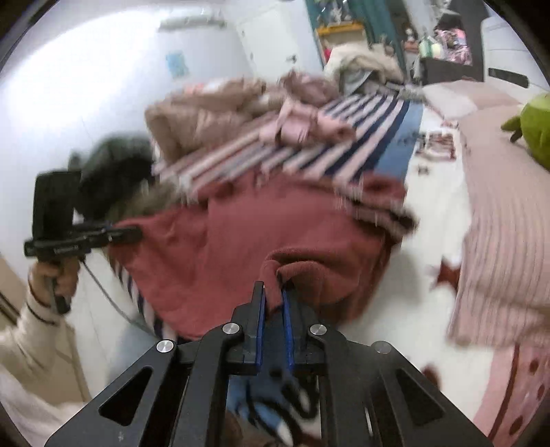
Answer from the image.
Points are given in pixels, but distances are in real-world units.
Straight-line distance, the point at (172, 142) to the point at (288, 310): 858 mm.
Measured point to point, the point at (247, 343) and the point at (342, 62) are 1894 mm apart.
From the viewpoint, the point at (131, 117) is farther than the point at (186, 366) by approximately 1677 mm.
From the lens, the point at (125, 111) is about 1645 mm away.
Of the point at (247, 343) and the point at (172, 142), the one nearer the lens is the point at (247, 343).
